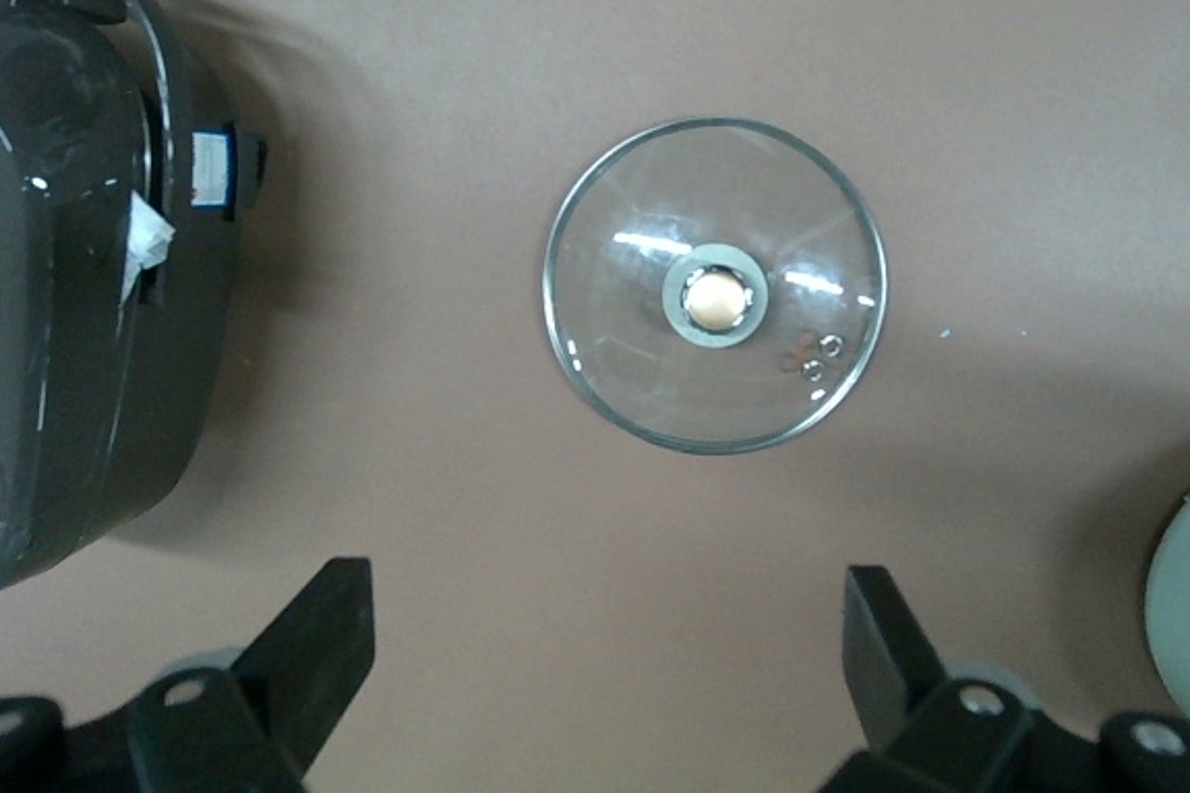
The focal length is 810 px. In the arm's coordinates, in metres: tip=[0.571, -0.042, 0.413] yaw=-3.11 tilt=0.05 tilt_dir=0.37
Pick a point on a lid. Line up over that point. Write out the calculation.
Lid: pixel (717, 284)
Spot straight below the gripper: (672, 331)
Gap right in the picture ≈ 0.031 m
Gap up in the picture ≈ 0.038 m
Picture right, in the arm's axes = (cos(yaw), sin(yaw)) = (cos(-3.11), sin(-3.11)) = (-1.000, -0.032)
Picture up, in the arm's axes = (-sin(yaw), cos(yaw)) = (0.032, -1.000)
Move = gap right * picture right + gap up * picture up = 0.031 * (-1.000, -0.032) + 0.038 * (0.032, -1.000) = (-0.030, -0.039) m
New position = tip + move = (0.571, -0.042) + (-0.030, -0.039) = (0.541, -0.081) m
Distance to move = sqrt((-0.030)^2 + (-0.039)^2) = 0.049 m
Lined up to begin with (within 0.02 m)? 0.049 >= 0.02, so no
